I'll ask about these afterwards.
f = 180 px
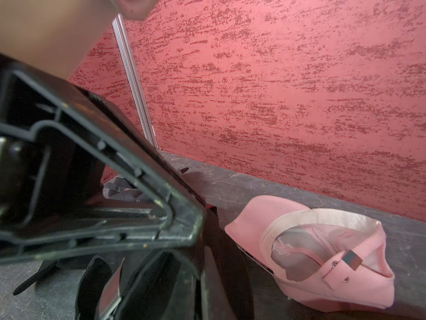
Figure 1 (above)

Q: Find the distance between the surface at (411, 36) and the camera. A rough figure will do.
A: ~31 centimetres
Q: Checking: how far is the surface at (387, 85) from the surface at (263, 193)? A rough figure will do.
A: ~33 centimetres
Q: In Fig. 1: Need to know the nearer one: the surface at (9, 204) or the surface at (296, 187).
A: the surface at (9, 204)
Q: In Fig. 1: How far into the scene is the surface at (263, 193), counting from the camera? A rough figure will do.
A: ~53 centimetres
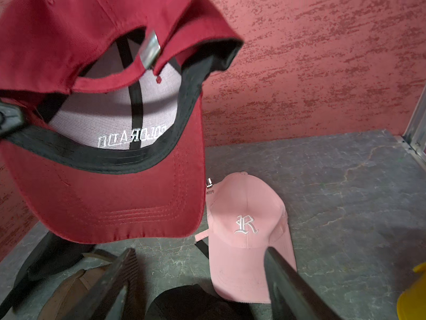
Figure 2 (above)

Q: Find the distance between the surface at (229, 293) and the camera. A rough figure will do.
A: ~31 centimetres
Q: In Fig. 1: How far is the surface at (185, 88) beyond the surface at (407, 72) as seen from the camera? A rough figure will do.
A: ~29 centimetres
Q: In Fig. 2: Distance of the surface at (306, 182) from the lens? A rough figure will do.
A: ~47 centimetres
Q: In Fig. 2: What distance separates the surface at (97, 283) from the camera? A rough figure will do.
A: ~7 centimetres
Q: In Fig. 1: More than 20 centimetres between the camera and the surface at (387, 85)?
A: yes
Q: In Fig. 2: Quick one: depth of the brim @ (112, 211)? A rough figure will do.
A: ~19 centimetres
